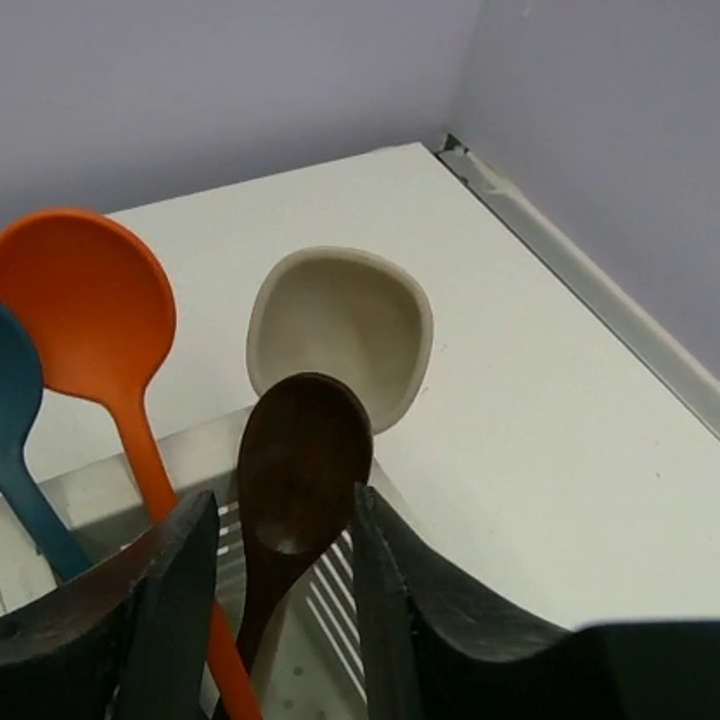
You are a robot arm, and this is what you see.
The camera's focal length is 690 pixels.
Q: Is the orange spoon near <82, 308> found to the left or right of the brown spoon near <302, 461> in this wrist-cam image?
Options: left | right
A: left
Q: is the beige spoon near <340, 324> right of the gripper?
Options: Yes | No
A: Yes
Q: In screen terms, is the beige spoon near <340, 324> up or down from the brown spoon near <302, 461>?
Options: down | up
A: up
